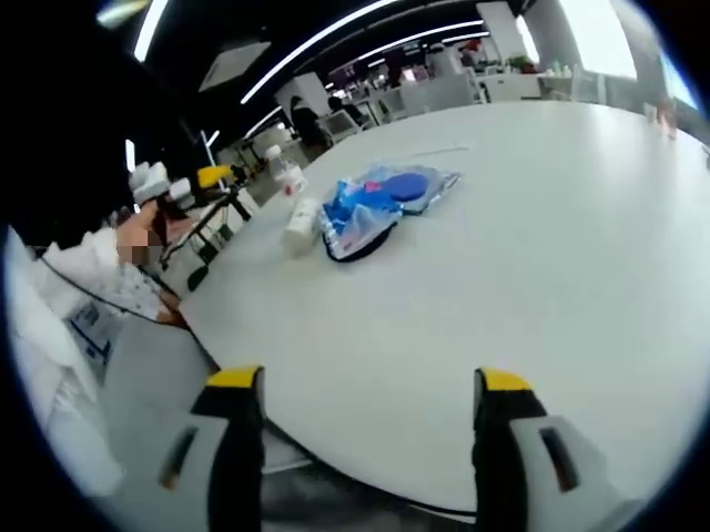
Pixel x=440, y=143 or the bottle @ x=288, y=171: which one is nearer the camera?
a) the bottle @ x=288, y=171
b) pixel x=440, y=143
a

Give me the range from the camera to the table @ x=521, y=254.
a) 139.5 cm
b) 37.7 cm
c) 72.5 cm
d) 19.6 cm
d

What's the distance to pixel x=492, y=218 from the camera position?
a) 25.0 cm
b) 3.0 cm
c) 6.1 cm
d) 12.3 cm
a

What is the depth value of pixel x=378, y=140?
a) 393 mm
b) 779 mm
b

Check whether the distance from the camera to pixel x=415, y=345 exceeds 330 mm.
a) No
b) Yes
a

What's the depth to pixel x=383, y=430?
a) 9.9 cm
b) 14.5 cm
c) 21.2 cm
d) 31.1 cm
b

